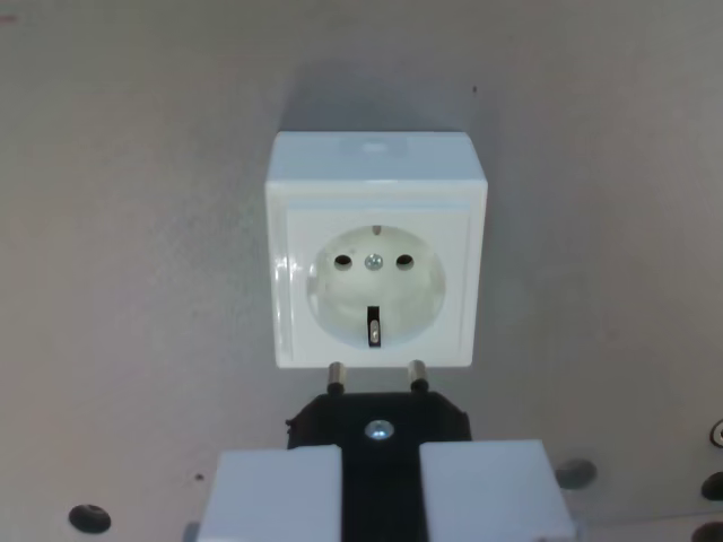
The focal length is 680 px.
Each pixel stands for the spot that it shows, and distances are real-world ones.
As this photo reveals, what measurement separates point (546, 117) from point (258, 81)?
0.307ft

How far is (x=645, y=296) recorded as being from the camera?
0.256 m

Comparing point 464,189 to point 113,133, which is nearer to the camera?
point 464,189

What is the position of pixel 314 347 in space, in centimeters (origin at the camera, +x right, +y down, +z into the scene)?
(-1.6, 2.1, 20.4)

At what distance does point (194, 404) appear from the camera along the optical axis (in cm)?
27.4

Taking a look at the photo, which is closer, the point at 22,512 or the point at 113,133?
the point at 113,133

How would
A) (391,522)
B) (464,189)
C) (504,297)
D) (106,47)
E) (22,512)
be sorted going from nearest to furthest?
(391,522) → (464,189) → (106,47) → (504,297) → (22,512)

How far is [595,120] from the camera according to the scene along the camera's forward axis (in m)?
0.225

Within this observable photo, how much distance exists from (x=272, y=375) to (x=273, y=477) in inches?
6.56

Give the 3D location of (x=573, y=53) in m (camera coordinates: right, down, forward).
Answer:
(0.064, -0.070, 0.216)

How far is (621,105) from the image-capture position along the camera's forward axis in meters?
0.223

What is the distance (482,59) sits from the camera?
0.216 meters

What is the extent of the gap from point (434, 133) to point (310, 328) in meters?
0.076

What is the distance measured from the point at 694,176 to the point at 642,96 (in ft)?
0.116

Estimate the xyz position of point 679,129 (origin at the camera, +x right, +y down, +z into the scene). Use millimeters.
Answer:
(102, -49, 227)

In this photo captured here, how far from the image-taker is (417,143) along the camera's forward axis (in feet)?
0.701

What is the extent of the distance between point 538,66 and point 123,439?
21.3 centimetres

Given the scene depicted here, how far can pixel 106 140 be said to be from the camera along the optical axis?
225 mm

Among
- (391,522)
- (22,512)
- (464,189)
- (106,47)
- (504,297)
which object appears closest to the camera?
(391,522)

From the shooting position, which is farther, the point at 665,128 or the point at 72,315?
the point at 72,315

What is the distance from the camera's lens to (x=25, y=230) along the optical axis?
23.9cm

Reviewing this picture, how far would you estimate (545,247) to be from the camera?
9.66 inches

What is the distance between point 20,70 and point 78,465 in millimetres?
161
